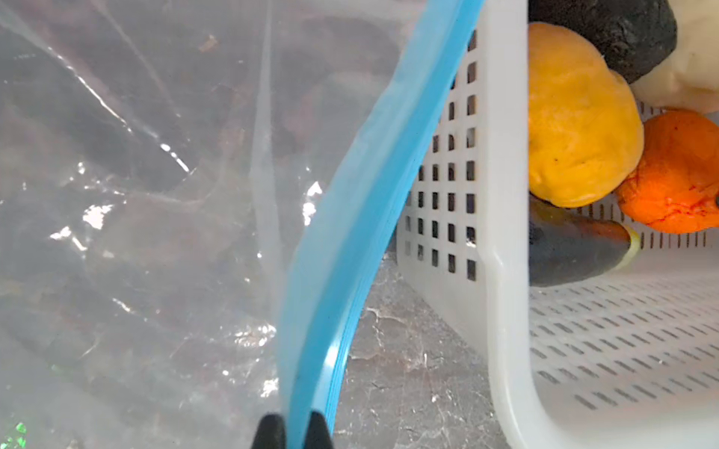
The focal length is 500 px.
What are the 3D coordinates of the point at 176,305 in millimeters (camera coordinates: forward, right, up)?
(201, -75, -30)

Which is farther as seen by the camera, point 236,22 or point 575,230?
point 575,230

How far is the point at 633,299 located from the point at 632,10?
0.444ft

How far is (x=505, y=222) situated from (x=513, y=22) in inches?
2.22

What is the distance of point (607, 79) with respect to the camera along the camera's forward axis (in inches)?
9.26

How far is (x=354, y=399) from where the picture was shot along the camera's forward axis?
0.25 m

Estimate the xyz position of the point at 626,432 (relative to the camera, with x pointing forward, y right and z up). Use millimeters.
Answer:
(187, 84, -61)

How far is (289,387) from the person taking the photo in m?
0.09

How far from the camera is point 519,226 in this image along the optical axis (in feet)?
0.51

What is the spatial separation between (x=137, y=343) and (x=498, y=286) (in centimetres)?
13.6

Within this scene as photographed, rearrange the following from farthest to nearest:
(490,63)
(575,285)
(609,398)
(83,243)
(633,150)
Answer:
(575,285) > (633,150) > (609,398) > (83,243) > (490,63)

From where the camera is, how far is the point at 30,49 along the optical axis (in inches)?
6.47

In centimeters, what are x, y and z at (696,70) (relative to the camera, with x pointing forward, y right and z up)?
(28.8, 17.5, 7.9)

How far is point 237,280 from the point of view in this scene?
21.4cm

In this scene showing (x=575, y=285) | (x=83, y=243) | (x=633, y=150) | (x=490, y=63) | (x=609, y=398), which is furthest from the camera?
(x=575, y=285)

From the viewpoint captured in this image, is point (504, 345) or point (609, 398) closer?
point (504, 345)

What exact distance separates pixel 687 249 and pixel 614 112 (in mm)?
163

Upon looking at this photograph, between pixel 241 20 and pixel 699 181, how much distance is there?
0.25 metres

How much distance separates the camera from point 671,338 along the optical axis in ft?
0.85

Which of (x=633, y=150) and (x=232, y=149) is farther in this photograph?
(x=633, y=150)

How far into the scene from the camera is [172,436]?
20.5 centimetres

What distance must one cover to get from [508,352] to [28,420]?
16.6 centimetres

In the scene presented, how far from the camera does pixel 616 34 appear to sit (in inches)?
9.91
